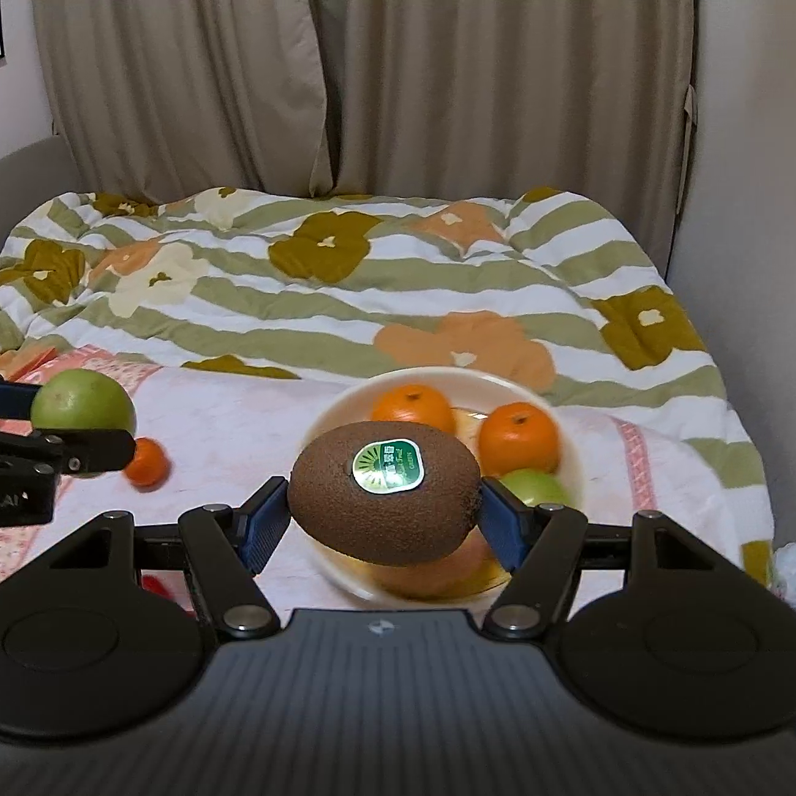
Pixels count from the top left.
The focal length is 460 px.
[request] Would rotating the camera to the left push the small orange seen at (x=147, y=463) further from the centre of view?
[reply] No.
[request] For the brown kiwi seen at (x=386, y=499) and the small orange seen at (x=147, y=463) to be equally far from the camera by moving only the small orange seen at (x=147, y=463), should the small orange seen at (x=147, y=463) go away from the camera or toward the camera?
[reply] Toward the camera.
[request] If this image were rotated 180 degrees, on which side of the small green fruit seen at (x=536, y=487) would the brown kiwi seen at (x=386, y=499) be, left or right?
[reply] Right.
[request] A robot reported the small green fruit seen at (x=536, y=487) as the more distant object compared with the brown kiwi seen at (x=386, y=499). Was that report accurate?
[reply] Yes.
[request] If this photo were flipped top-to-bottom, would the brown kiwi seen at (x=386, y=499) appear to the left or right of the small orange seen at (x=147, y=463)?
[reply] Right.
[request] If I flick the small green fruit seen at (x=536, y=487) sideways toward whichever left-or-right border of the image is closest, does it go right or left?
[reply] Right.
